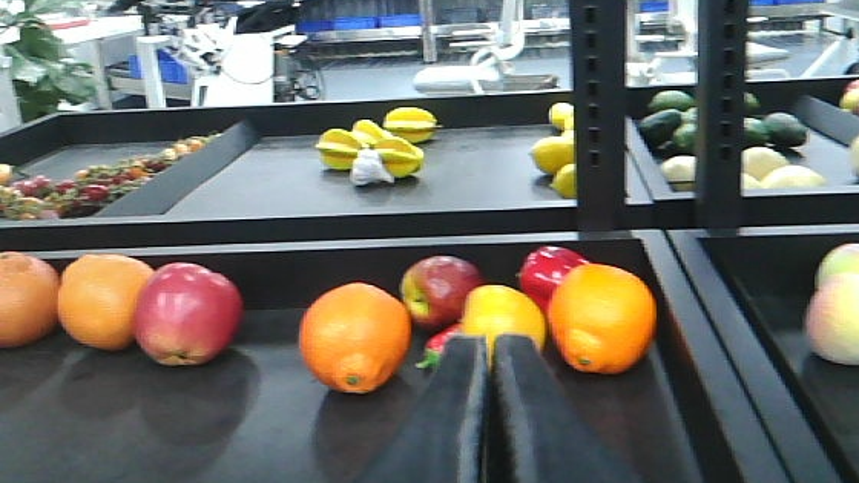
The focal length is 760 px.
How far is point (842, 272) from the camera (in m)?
0.71
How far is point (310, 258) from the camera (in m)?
0.81
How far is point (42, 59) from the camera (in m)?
2.35
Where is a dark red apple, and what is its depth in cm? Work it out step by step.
Position in the image: (189, 305)
Edges: (166, 364), (206, 269)
Apparent size = sqrt((206 - 166)**2 + (364 - 269)**2) = 103 px
True size ~ 9.2 cm
Depth = focal length * true size / apparent size = 760 * 9.2 / 103 = 67.9 cm
